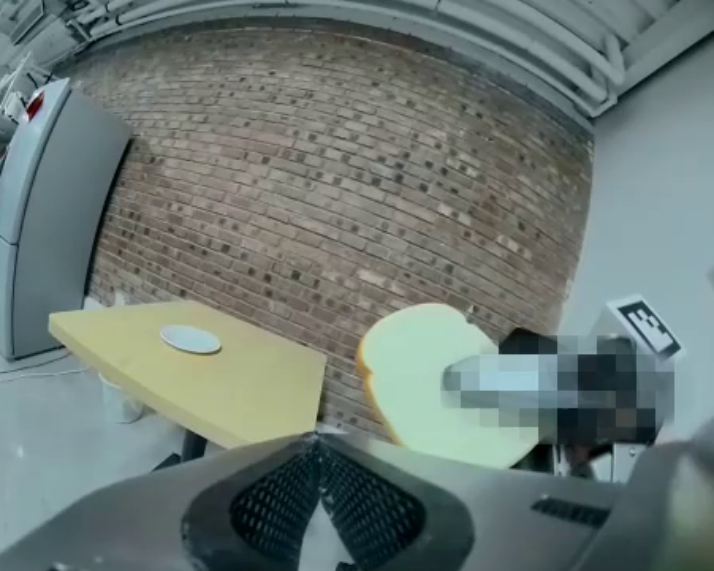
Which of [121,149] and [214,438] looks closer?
[214,438]

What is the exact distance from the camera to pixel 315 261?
1.083m

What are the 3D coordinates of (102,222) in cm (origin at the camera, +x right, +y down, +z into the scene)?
(-165.3, -48.7, 104.8)

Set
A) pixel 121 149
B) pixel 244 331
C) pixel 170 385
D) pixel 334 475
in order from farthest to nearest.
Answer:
pixel 121 149, pixel 244 331, pixel 170 385, pixel 334 475

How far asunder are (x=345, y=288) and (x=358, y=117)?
86.2 centimetres

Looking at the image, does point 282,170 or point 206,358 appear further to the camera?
point 282,170

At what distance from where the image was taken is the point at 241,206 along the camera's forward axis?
3.529ft

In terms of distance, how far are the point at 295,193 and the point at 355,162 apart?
32.2 cm

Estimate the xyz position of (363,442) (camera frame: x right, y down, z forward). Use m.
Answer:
(0.005, 0.070, 0.094)

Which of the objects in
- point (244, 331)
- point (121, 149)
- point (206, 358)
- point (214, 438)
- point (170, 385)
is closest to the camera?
point (214, 438)

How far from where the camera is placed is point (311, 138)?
3.574 feet

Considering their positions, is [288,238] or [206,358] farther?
[288,238]

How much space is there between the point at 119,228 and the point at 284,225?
112.0 cm

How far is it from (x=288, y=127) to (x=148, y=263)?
108.0 centimetres

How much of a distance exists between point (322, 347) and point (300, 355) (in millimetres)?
315

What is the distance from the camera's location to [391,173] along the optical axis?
1.098 m

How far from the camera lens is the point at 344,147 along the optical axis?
109.4 cm

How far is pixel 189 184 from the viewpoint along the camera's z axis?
42.09 inches

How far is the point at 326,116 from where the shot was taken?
109.4 cm

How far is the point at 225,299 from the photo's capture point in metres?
1.069

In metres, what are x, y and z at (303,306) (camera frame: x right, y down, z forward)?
(-0.248, 0.094, 1.080)

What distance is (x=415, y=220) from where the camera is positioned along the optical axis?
1.098 metres

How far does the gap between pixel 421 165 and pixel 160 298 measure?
5.019 ft
